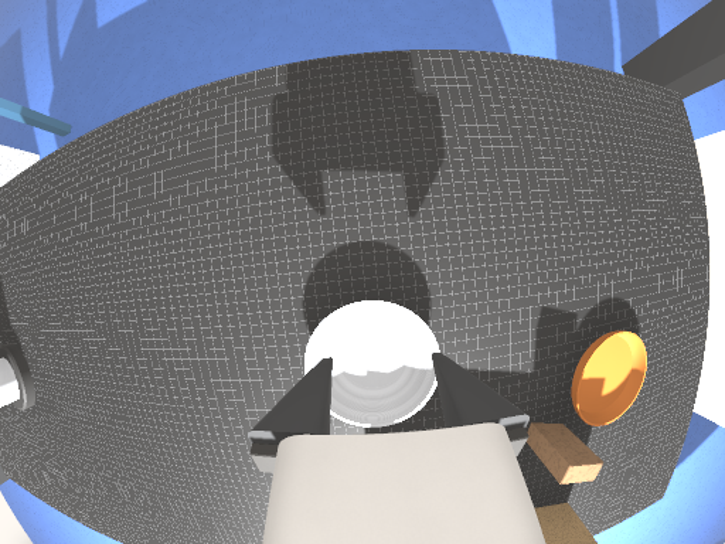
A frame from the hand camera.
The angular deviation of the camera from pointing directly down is 4°.
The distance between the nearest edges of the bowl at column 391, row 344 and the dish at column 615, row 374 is 11.8 centimetres.
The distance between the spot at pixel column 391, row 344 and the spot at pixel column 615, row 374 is 20.6 centimetres.
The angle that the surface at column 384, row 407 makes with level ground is 44°.
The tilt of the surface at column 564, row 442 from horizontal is 90°.
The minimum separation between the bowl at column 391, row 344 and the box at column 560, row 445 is 10.2 centimetres.
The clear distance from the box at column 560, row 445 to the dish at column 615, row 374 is 1.3 centimetres.
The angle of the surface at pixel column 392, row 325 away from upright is 55°.
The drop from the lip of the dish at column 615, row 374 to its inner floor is 1.5 centimetres.
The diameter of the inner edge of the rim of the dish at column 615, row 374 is 8.0 centimetres.
